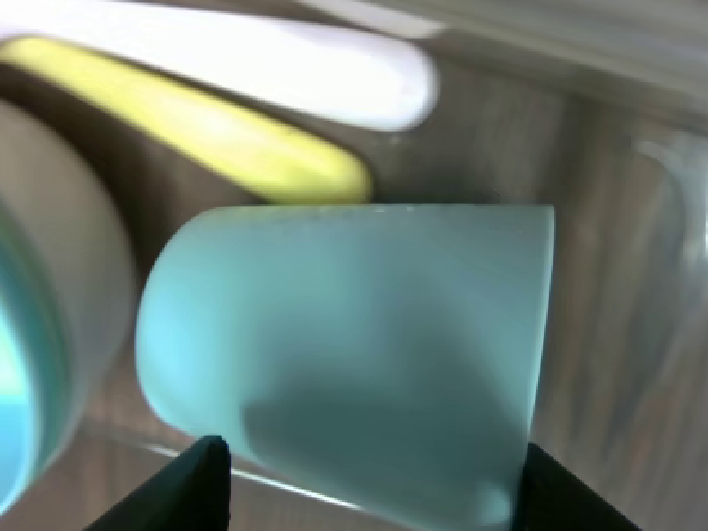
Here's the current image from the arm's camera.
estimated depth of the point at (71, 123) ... 6.2 inches.
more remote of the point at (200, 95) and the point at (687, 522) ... The point at (687, 522).
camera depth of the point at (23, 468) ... 4.7 inches.
